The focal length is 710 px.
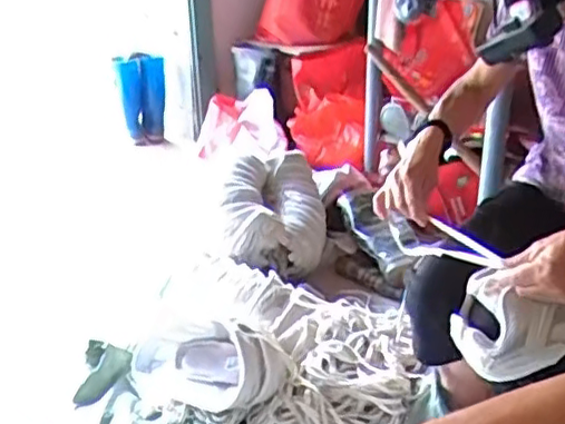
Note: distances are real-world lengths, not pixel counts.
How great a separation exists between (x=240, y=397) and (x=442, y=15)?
29.24 inches

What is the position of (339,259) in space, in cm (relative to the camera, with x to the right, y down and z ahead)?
(11.0, 9.3, 137.8)

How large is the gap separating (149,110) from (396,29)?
1058mm

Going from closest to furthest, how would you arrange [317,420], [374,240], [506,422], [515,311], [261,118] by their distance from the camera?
[506,422] < [515,311] < [317,420] < [374,240] < [261,118]

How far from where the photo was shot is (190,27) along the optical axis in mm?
2110

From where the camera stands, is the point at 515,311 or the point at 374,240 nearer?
the point at 515,311

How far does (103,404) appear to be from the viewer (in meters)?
1.208

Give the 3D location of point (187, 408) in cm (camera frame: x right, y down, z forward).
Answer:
(-15.1, 31.5, 113.0)

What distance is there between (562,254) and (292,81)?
1.209 meters

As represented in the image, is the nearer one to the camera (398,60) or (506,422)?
(506,422)

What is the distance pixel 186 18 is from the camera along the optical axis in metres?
2.134

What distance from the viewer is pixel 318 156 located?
1739mm

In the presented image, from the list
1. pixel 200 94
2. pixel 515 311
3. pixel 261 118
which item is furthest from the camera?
pixel 200 94

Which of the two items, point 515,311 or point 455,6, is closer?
point 515,311

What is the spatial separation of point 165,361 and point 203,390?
90 mm

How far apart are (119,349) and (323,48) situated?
84.5cm

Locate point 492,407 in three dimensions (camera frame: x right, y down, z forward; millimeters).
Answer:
(95, 89, 322)

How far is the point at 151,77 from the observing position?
223.9cm

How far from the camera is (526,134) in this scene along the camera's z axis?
119.1 centimetres

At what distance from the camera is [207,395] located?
1.129 metres

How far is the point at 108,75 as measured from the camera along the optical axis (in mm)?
2296

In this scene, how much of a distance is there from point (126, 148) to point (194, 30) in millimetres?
443

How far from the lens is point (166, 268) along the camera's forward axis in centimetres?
135.5
